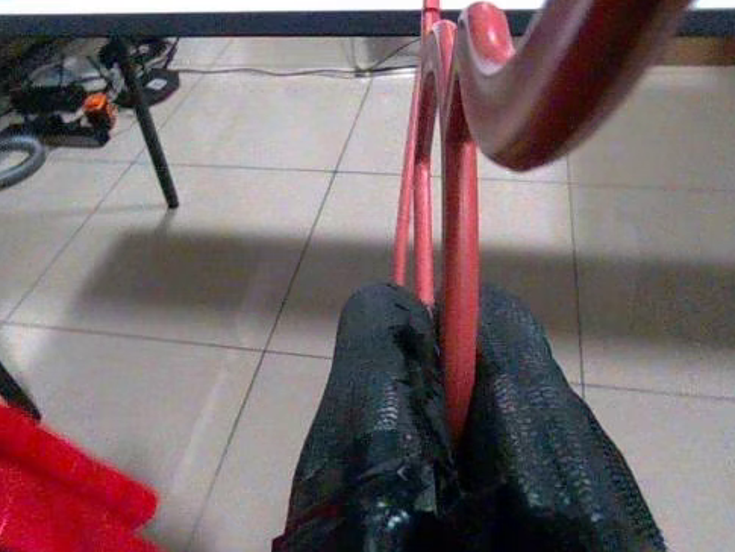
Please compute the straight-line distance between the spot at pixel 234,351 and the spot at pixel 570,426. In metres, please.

1.068 metres

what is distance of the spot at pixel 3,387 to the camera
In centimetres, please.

94.7 centimetres

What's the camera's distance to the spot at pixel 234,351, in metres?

1.093 metres

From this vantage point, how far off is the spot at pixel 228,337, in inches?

43.9 inches

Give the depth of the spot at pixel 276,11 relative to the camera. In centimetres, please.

39.6 centimetres

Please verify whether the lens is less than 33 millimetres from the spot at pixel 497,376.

No

